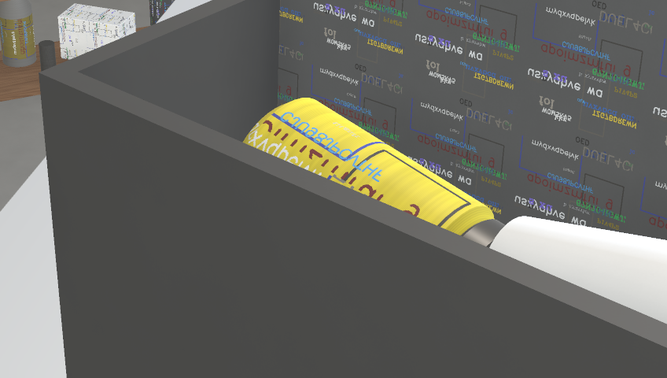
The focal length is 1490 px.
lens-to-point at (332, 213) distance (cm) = 59.7
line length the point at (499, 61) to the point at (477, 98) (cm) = 2.4
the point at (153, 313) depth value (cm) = 70.5
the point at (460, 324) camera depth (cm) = 57.3
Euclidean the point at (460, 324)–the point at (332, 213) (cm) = 6.9
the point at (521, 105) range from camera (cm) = 69.5
